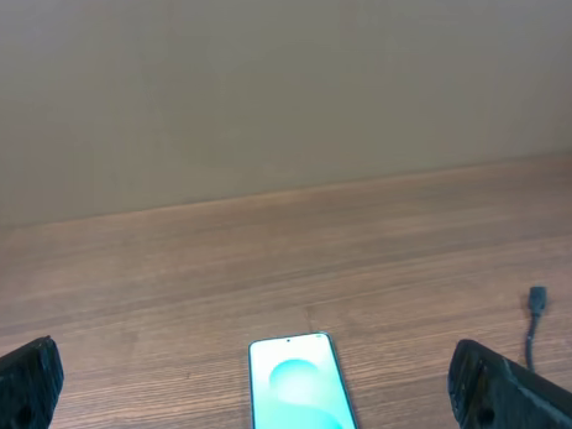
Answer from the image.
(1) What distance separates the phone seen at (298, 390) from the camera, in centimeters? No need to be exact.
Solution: Approx. 30cm.
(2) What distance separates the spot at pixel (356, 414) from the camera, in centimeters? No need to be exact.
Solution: Approx. 28cm.
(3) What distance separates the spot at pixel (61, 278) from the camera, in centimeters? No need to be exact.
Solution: Approx. 46cm.
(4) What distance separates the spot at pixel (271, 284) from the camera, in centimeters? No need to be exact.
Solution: Approx. 42cm.
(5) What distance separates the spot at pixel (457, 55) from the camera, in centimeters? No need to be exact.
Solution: Approx. 59cm.
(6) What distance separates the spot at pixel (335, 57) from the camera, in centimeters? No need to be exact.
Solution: Approx. 56cm.
